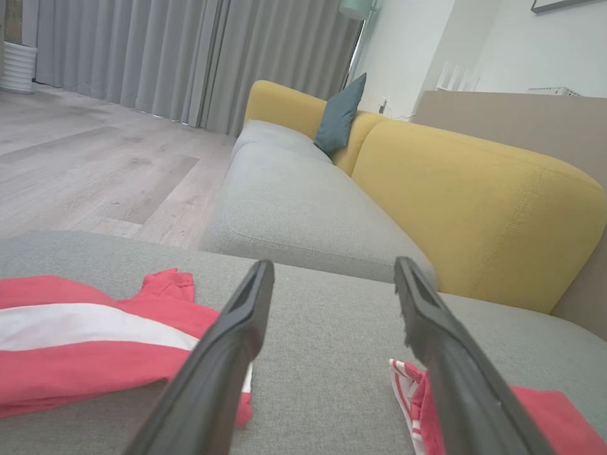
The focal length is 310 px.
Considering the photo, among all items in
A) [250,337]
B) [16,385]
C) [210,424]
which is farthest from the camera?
[16,385]

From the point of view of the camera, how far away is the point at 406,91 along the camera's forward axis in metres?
1.979

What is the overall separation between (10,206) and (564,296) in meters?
1.748

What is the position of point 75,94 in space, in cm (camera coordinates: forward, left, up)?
(324.3, 225.3, 132.0)

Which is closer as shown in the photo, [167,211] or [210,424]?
[210,424]

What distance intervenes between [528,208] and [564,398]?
1.550 feet

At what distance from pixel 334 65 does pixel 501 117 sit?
9.093 ft

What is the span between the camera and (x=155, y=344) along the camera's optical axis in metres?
0.216

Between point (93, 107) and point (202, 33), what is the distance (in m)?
1.251

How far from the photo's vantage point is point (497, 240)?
665mm

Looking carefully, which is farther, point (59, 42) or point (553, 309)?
point (59, 42)

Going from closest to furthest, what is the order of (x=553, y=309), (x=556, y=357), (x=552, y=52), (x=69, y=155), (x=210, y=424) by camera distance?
(x=210, y=424)
(x=556, y=357)
(x=553, y=309)
(x=552, y=52)
(x=69, y=155)

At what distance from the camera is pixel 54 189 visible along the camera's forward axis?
130.2 cm

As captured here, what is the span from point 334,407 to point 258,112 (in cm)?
284.8

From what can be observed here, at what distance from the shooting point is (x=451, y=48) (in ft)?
5.622

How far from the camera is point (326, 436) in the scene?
229mm

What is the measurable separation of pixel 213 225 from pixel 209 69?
3.241 m

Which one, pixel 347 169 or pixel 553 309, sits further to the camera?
pixel 347 169

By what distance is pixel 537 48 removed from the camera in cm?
135.2

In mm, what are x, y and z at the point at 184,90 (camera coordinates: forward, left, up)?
(3409, 1237, 1439)

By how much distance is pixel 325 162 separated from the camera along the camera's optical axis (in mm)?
1589

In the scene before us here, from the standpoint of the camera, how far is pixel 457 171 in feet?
2.740

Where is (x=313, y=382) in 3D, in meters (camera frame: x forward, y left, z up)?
(0.273, -0.009, -0.140)
